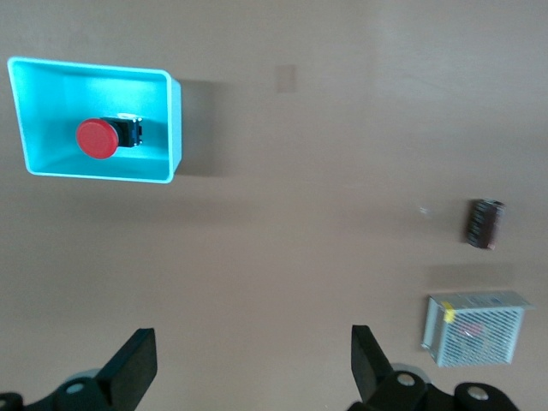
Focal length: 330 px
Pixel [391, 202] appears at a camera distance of 17 inches.
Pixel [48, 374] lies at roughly 20 inches from the camera.
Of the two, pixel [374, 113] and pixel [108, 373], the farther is pixel [374, 113].
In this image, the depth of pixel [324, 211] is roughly 17 inches.
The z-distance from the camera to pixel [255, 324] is 19 inches.
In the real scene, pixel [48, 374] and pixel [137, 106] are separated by 17 inches, point to point.
